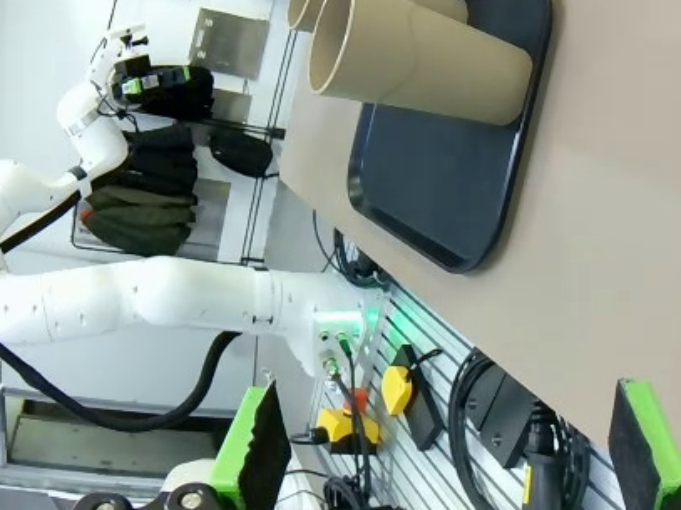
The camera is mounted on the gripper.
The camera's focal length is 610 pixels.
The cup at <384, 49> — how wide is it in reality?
Around 7 cm, I'd say.
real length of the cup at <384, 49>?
It measures roughly 17 cm.
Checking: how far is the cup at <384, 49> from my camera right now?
It's about 39 cm away.
